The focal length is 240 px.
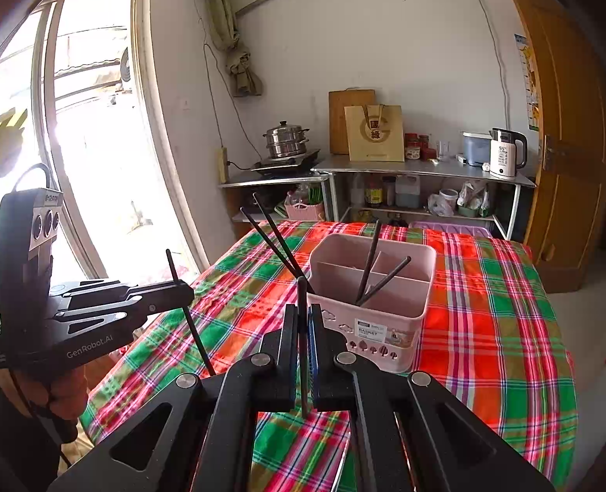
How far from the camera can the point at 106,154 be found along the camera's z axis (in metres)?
2.104

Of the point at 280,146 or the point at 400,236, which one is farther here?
the point at 280,146

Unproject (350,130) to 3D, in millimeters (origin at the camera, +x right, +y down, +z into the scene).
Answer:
(260, -635, 1188)

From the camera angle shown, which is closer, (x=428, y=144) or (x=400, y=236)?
(x=400, y=236)

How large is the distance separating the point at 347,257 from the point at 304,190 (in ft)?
3.601

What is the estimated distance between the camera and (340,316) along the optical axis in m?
0.270

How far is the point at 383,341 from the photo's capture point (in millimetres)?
256

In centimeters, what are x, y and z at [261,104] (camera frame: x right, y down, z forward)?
(-30.7, -106.3, 156.0)

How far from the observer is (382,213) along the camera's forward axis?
5.143ft

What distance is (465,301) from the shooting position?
34.2 cm

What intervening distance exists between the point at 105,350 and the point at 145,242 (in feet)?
10.859

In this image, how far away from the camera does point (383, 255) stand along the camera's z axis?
0.305m

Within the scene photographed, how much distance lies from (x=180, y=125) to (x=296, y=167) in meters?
0.738

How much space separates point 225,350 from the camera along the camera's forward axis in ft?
1.127

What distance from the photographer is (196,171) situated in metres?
1.304

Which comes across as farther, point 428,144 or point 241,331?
point 428,144

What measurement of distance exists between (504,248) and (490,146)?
2.862ft
